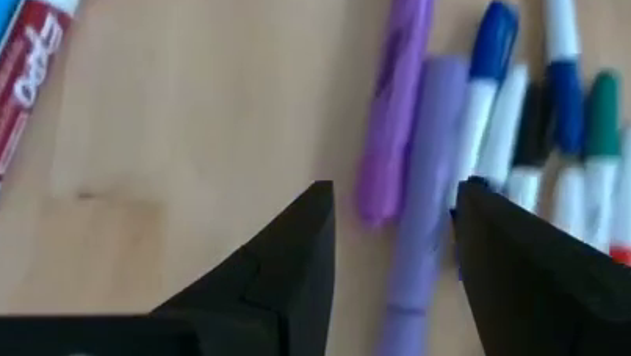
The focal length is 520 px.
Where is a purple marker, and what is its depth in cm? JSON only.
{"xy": [392, 115], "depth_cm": 19.5}
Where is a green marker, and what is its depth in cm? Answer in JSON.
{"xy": [603, 156], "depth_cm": 20.0}
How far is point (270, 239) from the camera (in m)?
0.079
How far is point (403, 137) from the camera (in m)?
0.195
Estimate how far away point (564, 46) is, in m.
0.210
